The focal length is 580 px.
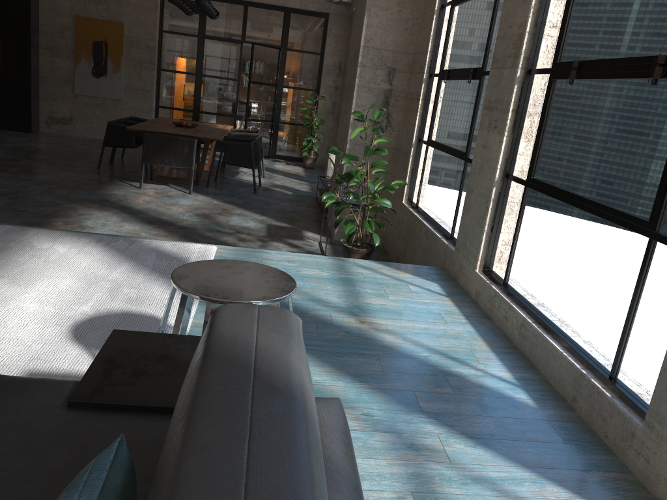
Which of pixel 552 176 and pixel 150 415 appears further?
pixel 552 176

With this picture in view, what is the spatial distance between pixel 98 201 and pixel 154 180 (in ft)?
5.72

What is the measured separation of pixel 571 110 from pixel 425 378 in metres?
1.54

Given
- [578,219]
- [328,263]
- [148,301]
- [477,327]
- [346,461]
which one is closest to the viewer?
[346,461]

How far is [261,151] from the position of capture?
31.7ft

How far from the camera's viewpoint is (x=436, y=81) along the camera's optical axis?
5.39 m

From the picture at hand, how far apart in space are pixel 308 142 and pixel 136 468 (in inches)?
426

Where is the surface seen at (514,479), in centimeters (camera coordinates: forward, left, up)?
(196, -61, -78)

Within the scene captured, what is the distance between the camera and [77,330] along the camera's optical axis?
8.42 ft

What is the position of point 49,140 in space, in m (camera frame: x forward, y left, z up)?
(10.93, 5.38, 2.08)

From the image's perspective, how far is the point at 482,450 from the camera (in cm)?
209

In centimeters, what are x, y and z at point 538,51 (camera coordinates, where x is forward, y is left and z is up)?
(334, -119, 115)

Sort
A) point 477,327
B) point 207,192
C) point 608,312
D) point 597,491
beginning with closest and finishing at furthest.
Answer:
point 597,491, point 608,312, point 477,327, point 207,192

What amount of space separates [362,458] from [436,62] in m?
4.37

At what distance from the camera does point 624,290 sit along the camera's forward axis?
235cm

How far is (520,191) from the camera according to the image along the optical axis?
339 cm

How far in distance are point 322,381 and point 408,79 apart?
4.47 meters

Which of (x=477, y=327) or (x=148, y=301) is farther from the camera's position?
(x=477, y=327)

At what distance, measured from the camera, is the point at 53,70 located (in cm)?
1157

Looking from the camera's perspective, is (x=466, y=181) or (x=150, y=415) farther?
(x=466, y=181)

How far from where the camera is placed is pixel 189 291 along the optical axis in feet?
6.27

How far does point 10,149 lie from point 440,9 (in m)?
7.48

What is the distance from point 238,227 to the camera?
652 centimetres
